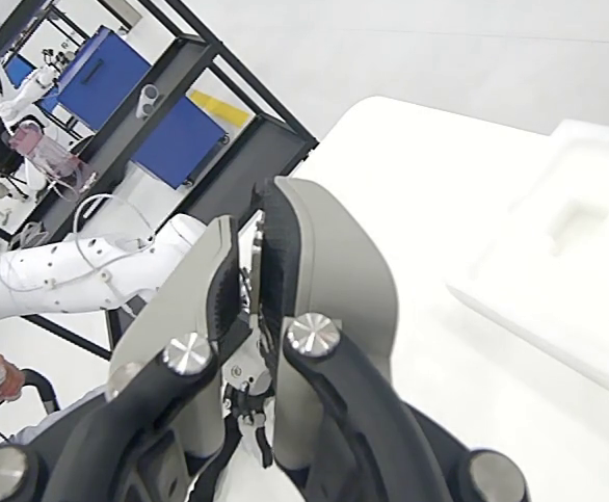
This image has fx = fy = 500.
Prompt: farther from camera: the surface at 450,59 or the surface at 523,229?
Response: surface at 450,59

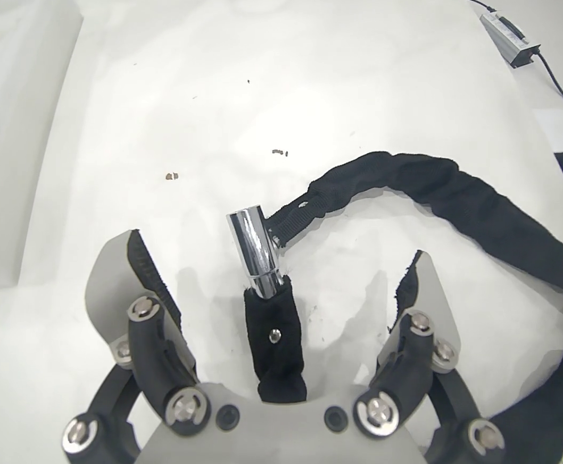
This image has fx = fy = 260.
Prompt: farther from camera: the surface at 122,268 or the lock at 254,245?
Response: lock at 254,245

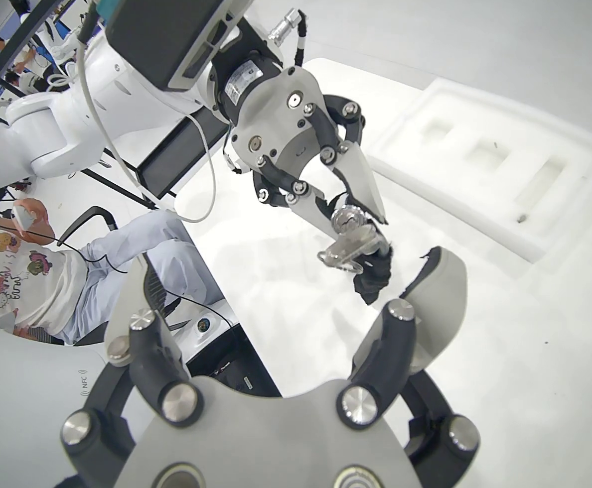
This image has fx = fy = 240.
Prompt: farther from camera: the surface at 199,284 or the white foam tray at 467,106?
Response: surface at 199,284

